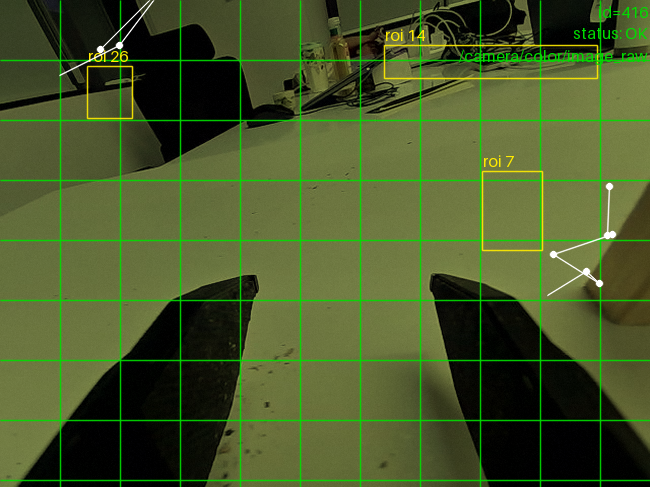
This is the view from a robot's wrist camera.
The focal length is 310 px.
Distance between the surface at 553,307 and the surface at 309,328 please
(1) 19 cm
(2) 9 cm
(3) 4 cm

(2)

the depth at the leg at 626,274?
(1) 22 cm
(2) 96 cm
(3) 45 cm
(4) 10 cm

(4)

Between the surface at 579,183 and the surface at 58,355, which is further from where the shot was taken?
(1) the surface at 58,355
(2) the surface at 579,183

(2)

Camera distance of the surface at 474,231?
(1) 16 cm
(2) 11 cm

(1)

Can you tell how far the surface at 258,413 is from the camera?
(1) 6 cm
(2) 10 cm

(2)

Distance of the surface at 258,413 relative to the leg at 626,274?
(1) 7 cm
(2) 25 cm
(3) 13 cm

(3)

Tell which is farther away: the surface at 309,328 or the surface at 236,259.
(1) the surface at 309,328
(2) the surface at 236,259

(2)

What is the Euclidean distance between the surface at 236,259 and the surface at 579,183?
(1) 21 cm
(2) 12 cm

(1)

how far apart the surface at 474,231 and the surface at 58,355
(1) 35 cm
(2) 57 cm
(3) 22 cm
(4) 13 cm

(3)

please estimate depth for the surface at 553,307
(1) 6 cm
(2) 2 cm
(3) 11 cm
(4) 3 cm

(3)

